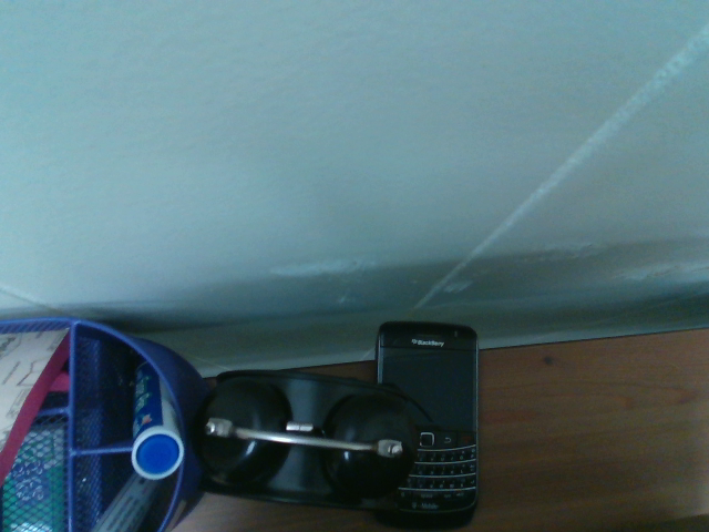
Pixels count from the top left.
In this picture, how far from the camera is the phone near (427, 416)? Tell me briefly.
=> Roughly 38 cm.
Estimate the camera's range to pixel (637, 432). Tell me briefly.
=> Approximately 40 cm.
Estimate the camera's range to pixel (665, 448). Tell me briefly.
=> Roughly 40 cm.
Looking at this photo, what's the depth of pixel (461, 442)? Tell me briefly.
=> Close to 38 cm.
